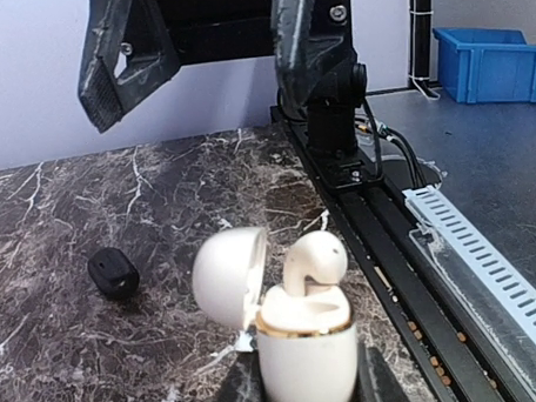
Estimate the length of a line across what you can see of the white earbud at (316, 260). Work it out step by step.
Physical size ≈ 1.4 cm
Endpoints: (283, 272), (344, 251)
Size in pixels = √((344 − 283)² + (272 − 251)²) = 65 px
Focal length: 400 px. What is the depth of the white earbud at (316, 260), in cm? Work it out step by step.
Depth = focal length × physical size / size in pixels = 400 × 1.4 / 65 = 8.6 cm
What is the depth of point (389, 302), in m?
0.304
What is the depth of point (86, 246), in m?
0.382
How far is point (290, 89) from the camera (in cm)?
10.1
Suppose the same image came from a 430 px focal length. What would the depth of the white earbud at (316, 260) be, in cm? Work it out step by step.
Depth = focal length × physical size / size in pixels = 430 × 1.4 / 65 = 9.3 cm
